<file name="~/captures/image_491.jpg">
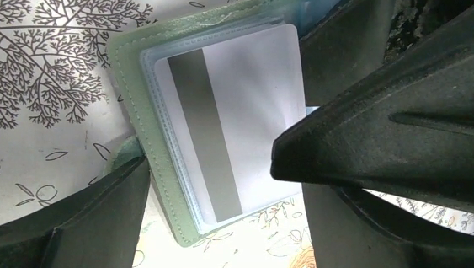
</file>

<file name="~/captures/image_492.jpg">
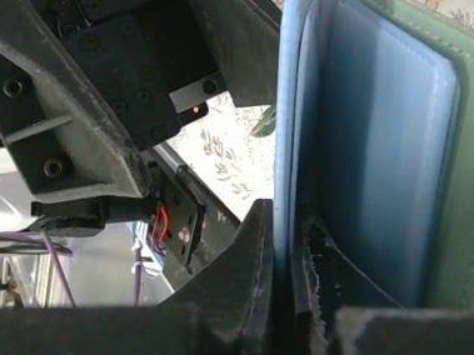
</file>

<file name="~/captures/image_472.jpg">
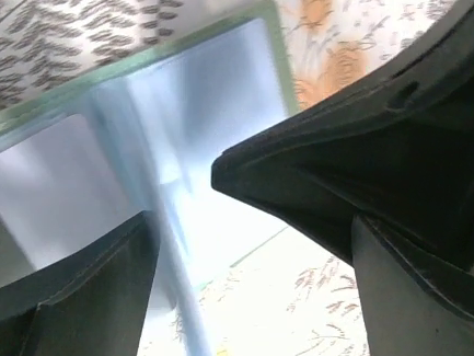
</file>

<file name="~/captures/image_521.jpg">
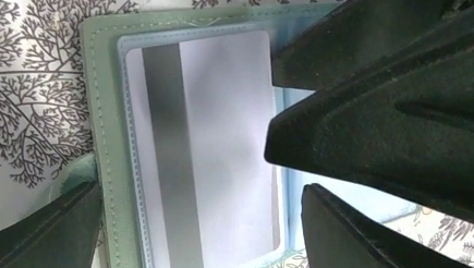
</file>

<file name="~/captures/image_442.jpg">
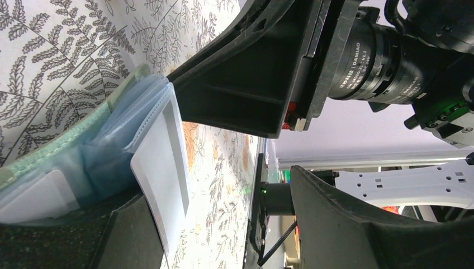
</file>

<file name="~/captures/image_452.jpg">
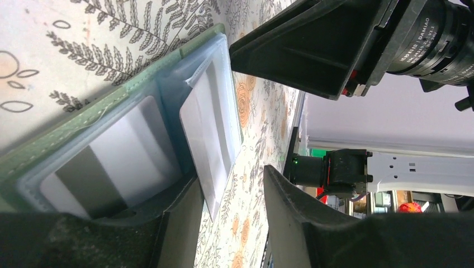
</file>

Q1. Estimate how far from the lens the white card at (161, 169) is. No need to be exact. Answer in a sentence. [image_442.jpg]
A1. The white card at (161, 169) lies at roughly 11 cm from the camera.

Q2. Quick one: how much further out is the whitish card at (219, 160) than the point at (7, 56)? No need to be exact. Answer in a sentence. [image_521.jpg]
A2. The extra depth of the whitish card at (219, 160) over the point at (7, 56) is 4 cm.

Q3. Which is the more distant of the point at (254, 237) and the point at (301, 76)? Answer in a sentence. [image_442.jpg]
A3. Of the point at (254, 237) and the point at (301, 76), the more distant from the viewpoint is the point at (254, 237).

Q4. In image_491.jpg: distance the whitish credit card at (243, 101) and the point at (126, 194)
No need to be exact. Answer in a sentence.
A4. The point at (126, 194) lies at a distance from the whitish credit card at (243, 101) of about 6 cm.

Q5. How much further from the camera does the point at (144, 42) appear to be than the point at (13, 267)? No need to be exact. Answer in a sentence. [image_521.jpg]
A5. From the viewpoint, the point at (144, 42) is farther than the point at (13, 267) by approximately 6 cm.

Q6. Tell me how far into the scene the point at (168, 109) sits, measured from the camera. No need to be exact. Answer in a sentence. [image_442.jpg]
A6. By my estimate, the point at (168, 109) is 12 cm from the camera.

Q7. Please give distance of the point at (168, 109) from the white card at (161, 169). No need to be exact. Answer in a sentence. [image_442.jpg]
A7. Taking depth into account, the point at (168, 109) and the white card at (161, 169) are 3 cm apart.

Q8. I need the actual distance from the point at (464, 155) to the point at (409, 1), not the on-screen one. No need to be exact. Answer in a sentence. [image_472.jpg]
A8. The actual distance between the point at (464, 155) and the point at (409, 1) is close to 17 cm.

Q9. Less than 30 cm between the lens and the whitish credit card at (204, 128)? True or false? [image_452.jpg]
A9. True.

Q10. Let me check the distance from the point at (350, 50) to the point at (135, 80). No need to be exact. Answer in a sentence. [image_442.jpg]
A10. The estimated distance from the point at (135, 80) to the point at (350, 50) is 13 cm.

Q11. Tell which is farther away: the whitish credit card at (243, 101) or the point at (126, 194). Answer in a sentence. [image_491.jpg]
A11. When the whitish credit card at (243, 101) and the point at (126, 194) are compared by camera distance, the farther is the whitish credit card at (243, 101).

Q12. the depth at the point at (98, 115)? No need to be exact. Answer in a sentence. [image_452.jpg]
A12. The depth of the point at (98, 115) is 9 cm.

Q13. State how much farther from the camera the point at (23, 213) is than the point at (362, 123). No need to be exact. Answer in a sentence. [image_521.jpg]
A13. Behind the point at (362, 123), at a greater camera distance, sits the point at (23, 213), by 2 cm.

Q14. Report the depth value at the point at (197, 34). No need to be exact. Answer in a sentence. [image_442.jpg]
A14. Along the camera's viewing axis, the point at (197, 34) is 26 cm out.

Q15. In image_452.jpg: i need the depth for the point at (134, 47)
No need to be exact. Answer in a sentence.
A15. By my estimate, the point at (134, 47) is 10 cm from the camera.

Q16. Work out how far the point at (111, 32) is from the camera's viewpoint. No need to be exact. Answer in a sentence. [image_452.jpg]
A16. Measured from the camera, the point at (111, 32) is 9 cm away.

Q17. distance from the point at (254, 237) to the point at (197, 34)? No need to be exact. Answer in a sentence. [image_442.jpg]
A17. The estimated distance from the point at (197, 34) to the point at (254, 237) is 32 cm.

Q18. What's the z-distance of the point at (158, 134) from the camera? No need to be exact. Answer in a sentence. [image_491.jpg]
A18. Measured from the camera, the point at (158, 134) is 14 cm away.

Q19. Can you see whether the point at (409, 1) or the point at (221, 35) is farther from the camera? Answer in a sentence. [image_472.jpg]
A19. Of the point at (409, 1) and the point at (221, 35), the one farther from the camera is the point at (409, 1).

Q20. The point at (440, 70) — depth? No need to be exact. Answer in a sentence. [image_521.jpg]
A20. The camera is separated from the point at (440, 70) by 11 cm.

